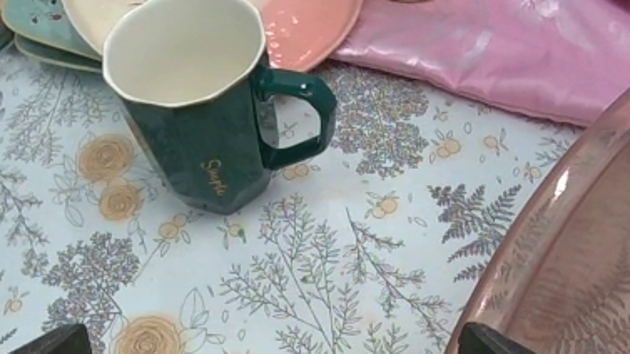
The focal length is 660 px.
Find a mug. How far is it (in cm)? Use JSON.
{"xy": [186, 64], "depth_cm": 33.0}
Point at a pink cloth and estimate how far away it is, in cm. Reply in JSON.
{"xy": [532, 40], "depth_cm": 43.2}
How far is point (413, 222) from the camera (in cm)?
38.7
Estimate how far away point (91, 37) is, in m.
0.434
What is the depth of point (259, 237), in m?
0.395
